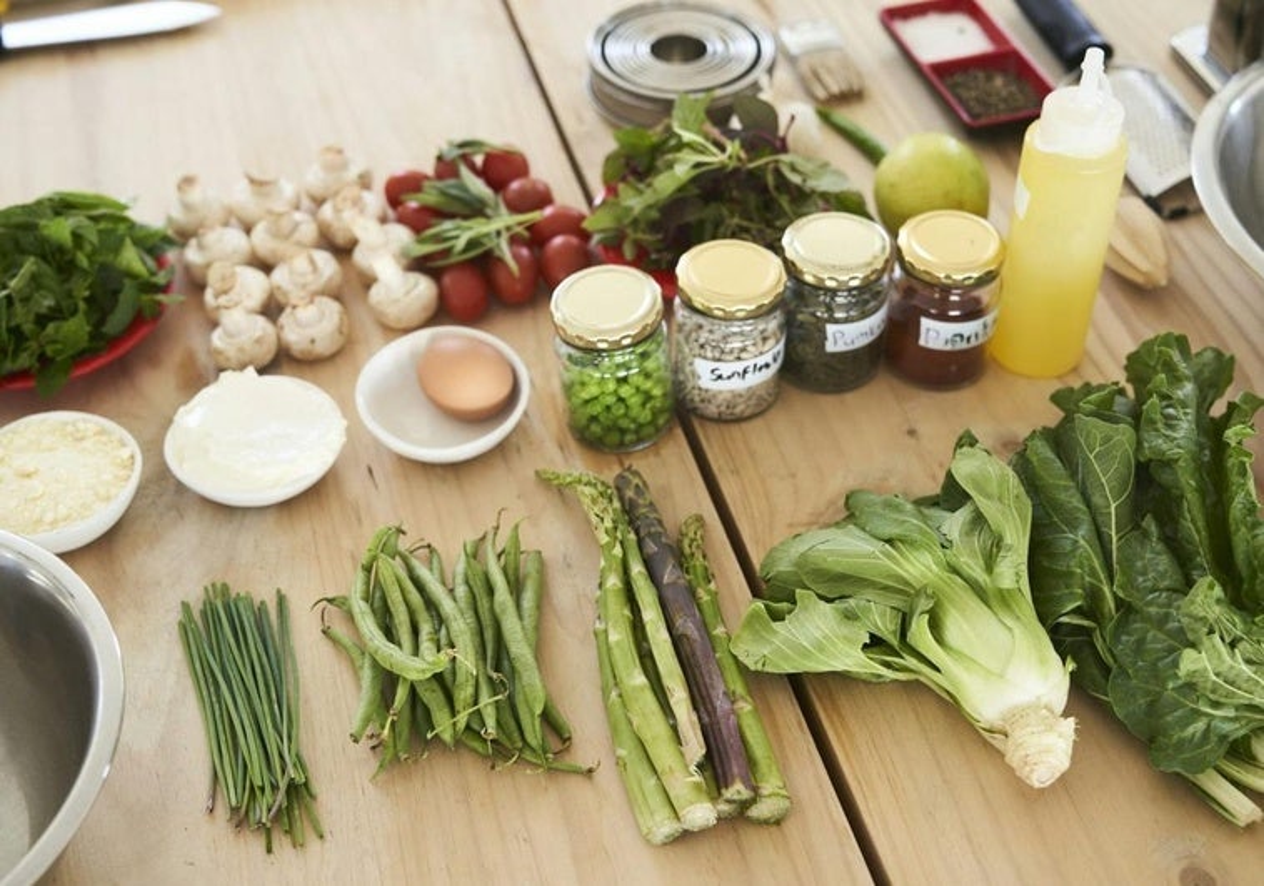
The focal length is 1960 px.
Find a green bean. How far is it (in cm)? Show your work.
Pixel: (517, 653)
Opposite edges: (489, 538), (541, 751)
Size in pixels = sqrt((541 - 489)^2 + (751 - 538)^2) = 219 px
Real size ≈ 10.9 cm
Distance from the camera = focal length * real size / size in pixels = 1960 * 10.9 / 219 = 97.6 cm
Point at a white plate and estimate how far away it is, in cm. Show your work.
Pixel: (254, 439)
Opposite edges: (162, 453), (346, 424)
Size in pixels = sqrt((346 - 162)^2 + (453 - 424)^2) = 186 px
Real size ≈ 10.4 cm
Distance from the camera = focal length * real size / size in pixels = 1960 * 10.4 / 186 = 109.6 cm
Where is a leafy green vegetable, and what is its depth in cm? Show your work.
Pixel: (926, 609)
Opposite edges: (786, 539), (1069, 679)
Size in pixels = sqrt((1069 - 786)^2 + (679 - 539)^2) = 316 px
Real size ≈ 15.3 cm
Distance from the camera = focal length * real size / size in pixels = 1960 * 15.3 / 316 = 94.9 cm
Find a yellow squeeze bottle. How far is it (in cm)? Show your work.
Pixel: (1059, 224)
Opposite edges: (1029, 374), (1096, 47)
Size in pixels = sqrt((1096 - 1029)^2 + (374 - 47)^2) = 334 px
Real size ≈ 18.0 cm
Distance from the camera = focal length * real size / size in pixels = 1960 * 18.0 / 334 = 105.6 cm
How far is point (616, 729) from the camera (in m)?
0.96
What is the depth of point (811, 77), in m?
1.34
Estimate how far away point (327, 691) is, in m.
1.00
